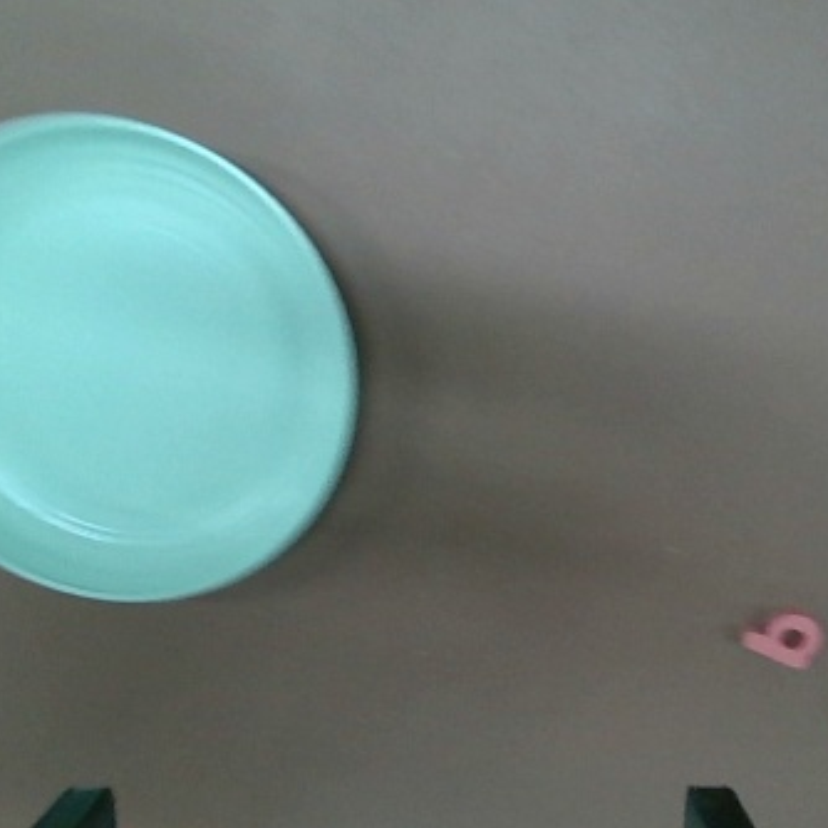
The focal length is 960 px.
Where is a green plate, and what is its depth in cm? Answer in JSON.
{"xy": [100, 335], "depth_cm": 39.9}
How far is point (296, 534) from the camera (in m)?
0.400
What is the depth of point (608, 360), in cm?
40.4
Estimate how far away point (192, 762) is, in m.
0.461
